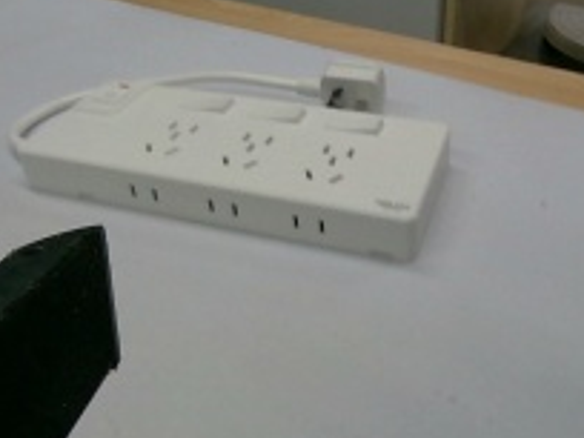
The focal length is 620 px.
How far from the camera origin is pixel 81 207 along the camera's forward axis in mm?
332

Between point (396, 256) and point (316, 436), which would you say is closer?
point (316, 436)

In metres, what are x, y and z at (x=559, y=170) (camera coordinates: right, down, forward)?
(0.145, -0.026, 0.325)

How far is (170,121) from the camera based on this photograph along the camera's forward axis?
345mm

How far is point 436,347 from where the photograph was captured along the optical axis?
0.778ft

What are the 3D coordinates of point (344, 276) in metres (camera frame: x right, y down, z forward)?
(0.024, 0.025, 0.273)

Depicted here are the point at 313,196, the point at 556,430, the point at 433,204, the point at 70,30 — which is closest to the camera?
the point at 556,430

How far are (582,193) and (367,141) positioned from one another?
0.372ft

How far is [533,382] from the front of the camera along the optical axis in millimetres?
220

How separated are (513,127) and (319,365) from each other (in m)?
0.208

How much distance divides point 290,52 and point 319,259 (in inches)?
9.12

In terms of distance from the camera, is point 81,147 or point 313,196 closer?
point 313,196

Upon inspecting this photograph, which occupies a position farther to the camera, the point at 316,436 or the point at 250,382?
the point at 250,382

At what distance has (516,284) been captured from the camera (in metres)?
0.260

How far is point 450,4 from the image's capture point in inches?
58.02

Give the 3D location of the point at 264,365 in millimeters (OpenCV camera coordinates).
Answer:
(-10, 55, 239)

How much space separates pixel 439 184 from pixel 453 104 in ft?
0.345

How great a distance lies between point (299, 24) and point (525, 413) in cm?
44.4

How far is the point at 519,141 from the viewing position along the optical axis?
350mm

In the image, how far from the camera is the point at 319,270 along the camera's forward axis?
10.95 inches

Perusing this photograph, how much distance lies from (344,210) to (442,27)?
4.528 ft

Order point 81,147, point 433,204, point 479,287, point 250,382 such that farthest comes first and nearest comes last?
point 81,147 → point 433,204 → point 479,287 → point 250,382

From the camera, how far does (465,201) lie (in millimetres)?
309
